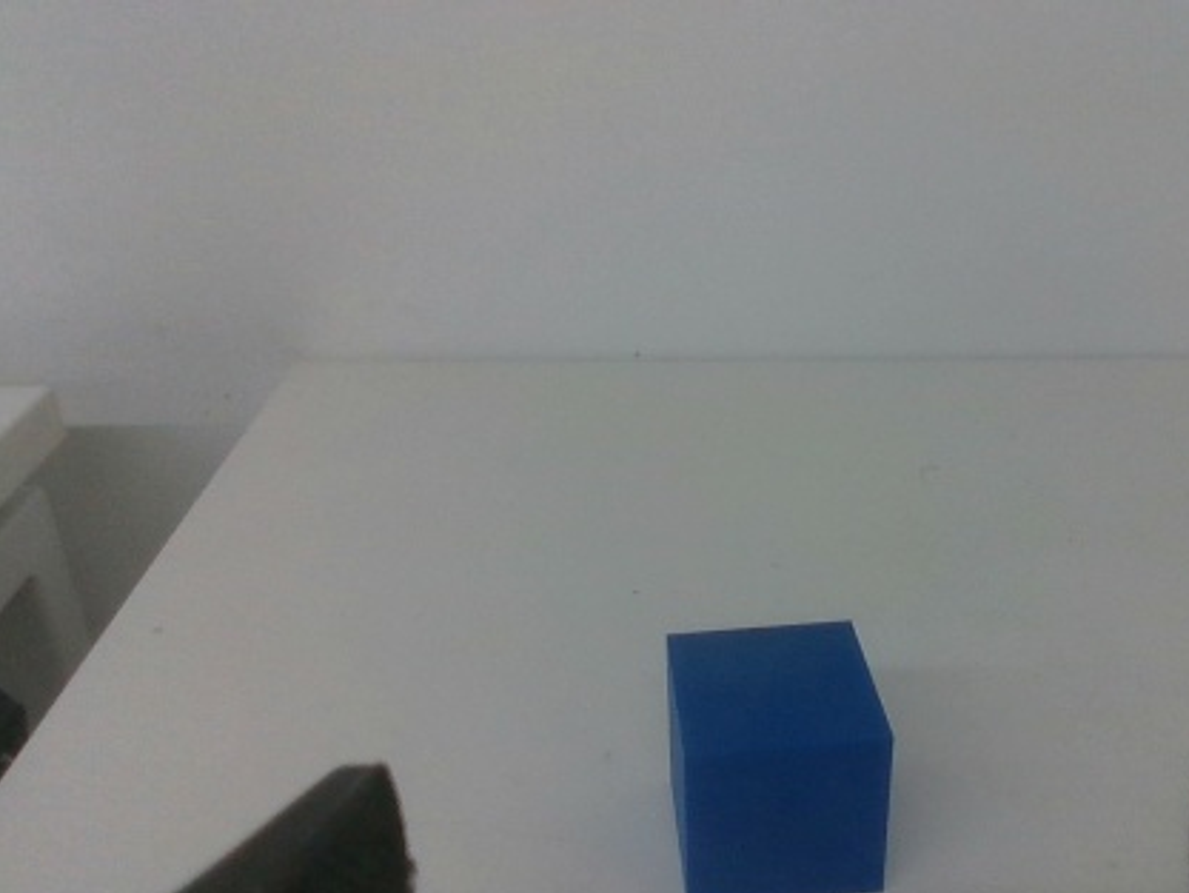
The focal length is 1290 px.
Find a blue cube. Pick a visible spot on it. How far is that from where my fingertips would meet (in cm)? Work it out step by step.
Where the fingertips would meet: pixel (812, 850), depth ≈ 11.9 cm
Blue cube: pixel (776, 763), depth ≈ 30.7 cm
Ahead = object depth - fingertip depth = 30.7 - 11.9 = 18.8 cm
Right of the fingertips ≈ -0.2 cm
Down from the fingertips ≈ 2.8 cm
Total distance = √(ahead² + right² + down²) = √(18.8² + (-0.2)² + 2.8²) = 19.0 cm
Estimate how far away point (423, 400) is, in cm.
61.1
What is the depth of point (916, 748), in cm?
38.8
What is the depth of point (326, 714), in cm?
40.3
